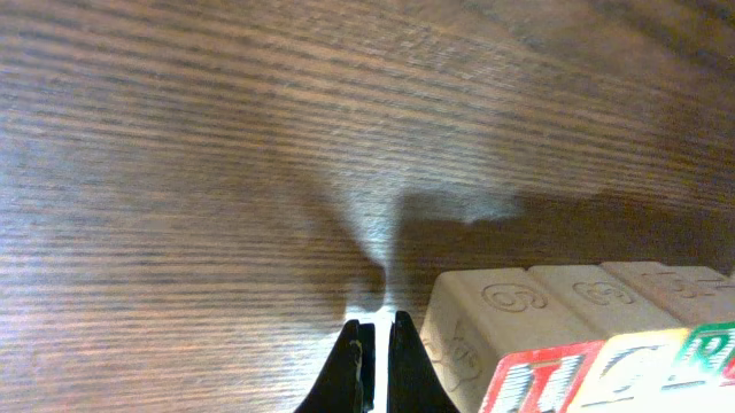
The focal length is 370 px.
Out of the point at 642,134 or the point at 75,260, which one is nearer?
the point at 75,260

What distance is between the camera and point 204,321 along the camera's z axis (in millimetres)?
87

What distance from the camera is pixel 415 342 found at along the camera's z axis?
0.264ft

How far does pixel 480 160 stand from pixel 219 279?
0.07 metres

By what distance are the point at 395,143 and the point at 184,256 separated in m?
0.05

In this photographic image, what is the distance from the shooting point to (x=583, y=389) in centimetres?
9.2

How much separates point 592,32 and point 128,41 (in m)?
0.10

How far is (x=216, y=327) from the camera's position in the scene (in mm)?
89

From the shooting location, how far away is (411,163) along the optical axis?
0.09 m

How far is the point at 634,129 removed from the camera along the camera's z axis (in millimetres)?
101

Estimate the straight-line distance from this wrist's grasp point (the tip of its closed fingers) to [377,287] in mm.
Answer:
13

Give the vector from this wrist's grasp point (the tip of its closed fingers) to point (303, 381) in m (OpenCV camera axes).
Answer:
(-0.017, 0.016, 0.010)

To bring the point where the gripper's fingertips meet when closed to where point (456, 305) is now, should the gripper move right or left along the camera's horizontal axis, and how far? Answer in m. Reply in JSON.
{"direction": "right", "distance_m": 0.023}

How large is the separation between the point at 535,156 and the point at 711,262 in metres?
0.11

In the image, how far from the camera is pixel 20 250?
0.07m

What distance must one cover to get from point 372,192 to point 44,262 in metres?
0.07

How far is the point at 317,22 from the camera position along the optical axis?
0.07m

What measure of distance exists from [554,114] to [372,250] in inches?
2.21

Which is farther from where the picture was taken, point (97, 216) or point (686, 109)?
point (686, 109)

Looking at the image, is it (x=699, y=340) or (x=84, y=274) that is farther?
(x=699, y=340)

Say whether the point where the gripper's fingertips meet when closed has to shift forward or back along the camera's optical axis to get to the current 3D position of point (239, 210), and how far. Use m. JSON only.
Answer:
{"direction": "back", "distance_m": 0.017}

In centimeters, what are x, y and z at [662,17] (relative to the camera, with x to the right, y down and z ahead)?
(7.1, -4.6, 8.9)

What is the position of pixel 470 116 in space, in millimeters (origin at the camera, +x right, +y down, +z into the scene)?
(23, -21, 85)

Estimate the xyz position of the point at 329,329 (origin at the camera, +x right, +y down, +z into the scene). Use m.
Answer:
(-0.011, 0.033, 0.100)

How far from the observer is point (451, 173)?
90 millimetres
